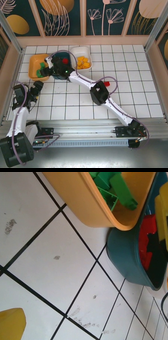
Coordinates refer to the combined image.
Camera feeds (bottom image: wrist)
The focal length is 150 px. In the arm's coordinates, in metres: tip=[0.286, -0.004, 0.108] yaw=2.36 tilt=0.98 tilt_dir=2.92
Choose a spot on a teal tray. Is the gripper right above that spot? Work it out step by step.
Teal tray: pixel (125, 261)
Where the gripper would land: (24, 294)
Gap right in the picture ≈ 0.149 m
Gap up in the picture ≈ 0.035 m
Picture right, in the arm's axes = (cos(yaw), sin(yaw)) = (cos(2.36), sin(2.36)) = (-0.710, 0.704)
Picture up, in the arm's axes = (-sin(yaw), cos(yaw)) = (-0.704, -0.710)
Move = gap right × picture right + gap up × picture up = 0.149 × (-0.710, 0.704) + 0.035 × (-0.704, -0.710) = (-0.130, 0.080) m
Target = tip + move = (0.286, -0.004) + (-0.130, 0.080) = (0.156, 0.076) m
Length of the move = √((-0.130)² + 0.080²) = 0.153 m
Lined up (within 0.02 m)? 0.153 ≥ 0.02, so no
